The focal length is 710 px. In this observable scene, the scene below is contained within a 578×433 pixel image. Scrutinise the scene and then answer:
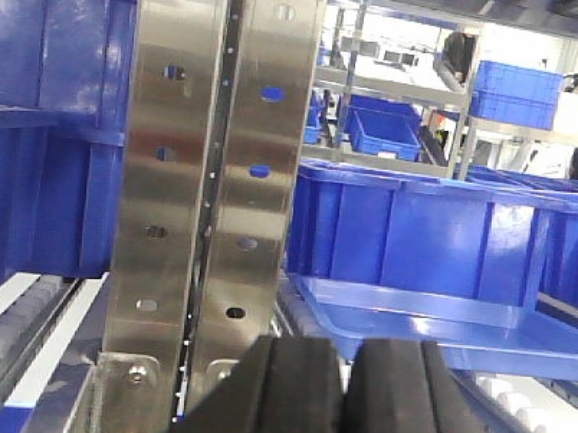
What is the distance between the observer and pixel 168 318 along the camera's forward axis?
442 millimetres

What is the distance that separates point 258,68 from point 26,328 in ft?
0.972

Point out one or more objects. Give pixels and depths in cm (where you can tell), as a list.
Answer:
- perforated uprights (246,137): 42.7 cm
- blue tray (463,333)

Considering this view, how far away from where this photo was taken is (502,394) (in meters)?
0.638

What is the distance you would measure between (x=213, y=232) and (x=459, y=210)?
476mm

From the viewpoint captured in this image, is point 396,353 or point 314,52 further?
point 314,52

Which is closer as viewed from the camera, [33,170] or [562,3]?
[33,170]

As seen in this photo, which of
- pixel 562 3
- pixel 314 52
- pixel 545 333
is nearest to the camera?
pixel 314 52

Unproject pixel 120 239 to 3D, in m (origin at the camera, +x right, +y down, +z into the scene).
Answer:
(-0.100, 0.014, 0.428)

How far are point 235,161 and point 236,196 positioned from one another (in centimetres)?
2.1

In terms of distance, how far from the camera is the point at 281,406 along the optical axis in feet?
0.294

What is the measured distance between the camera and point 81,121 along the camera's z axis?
794 mm

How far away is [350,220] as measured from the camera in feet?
2.746

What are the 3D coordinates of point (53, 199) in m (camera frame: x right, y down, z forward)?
(-0.250, -0.018, 0.778)

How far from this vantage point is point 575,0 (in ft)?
3.367

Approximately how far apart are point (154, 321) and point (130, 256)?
4.3 cm

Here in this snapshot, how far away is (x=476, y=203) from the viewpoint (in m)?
0.843

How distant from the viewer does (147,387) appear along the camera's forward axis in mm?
446
